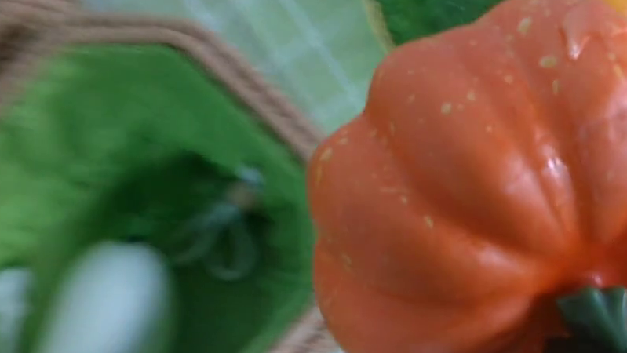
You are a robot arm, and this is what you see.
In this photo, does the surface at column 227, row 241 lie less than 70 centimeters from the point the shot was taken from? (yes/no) yes
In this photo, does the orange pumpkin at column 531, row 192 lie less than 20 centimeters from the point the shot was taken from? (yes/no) yes
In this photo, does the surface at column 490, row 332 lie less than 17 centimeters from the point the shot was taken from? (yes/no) yes
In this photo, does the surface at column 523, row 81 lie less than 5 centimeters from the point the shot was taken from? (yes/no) no
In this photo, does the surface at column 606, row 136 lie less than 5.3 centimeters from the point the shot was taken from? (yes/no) no
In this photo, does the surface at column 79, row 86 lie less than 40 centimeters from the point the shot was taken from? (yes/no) yes
